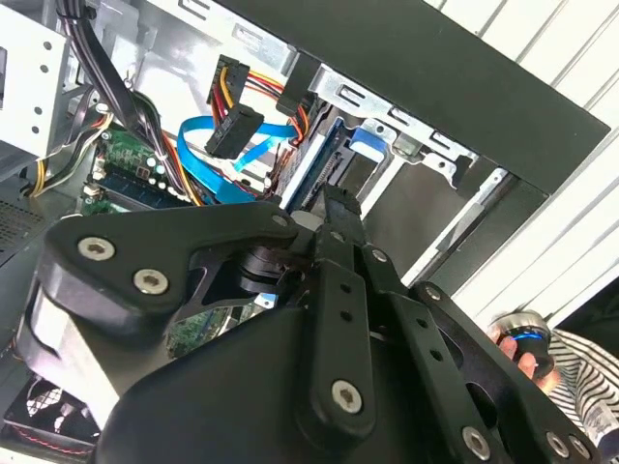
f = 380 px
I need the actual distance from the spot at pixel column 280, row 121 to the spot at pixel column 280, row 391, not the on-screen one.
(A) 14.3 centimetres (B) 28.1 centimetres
(B)
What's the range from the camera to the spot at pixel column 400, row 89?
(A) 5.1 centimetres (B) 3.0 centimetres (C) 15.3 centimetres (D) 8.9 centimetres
(C)
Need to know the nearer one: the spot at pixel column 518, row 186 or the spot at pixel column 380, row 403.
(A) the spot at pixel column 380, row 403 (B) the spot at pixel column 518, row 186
(A)
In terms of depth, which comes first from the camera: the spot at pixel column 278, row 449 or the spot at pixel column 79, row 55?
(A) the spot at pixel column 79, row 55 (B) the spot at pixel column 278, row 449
(B)
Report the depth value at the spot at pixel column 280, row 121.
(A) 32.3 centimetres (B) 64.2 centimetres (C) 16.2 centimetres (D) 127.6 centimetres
(A)
